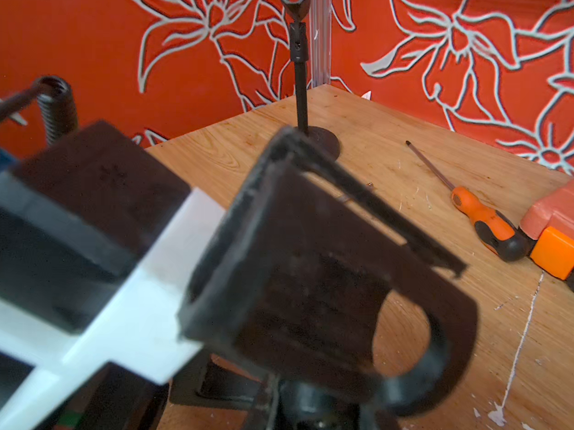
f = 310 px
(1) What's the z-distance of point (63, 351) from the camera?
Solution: Close to 2.8 in.
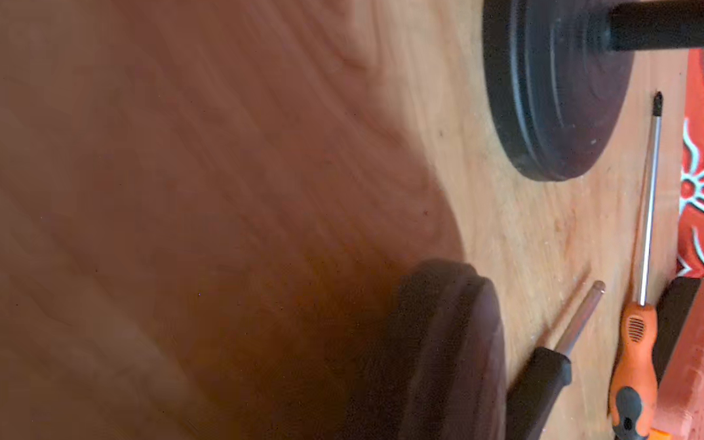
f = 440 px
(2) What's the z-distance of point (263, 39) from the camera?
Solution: Close to 3.7 in.
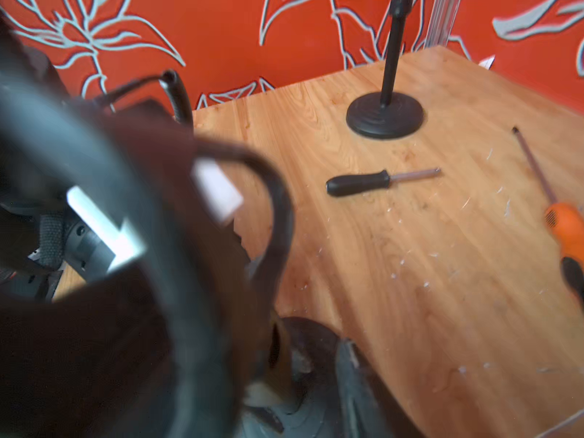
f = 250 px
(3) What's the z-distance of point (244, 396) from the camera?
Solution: Close to 2.5 in.
